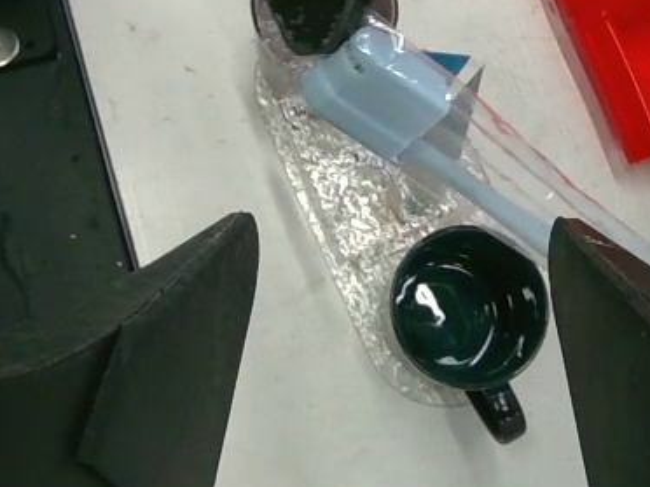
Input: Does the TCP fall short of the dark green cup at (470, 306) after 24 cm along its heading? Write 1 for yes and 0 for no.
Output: 0
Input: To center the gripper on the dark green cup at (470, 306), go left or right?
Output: right
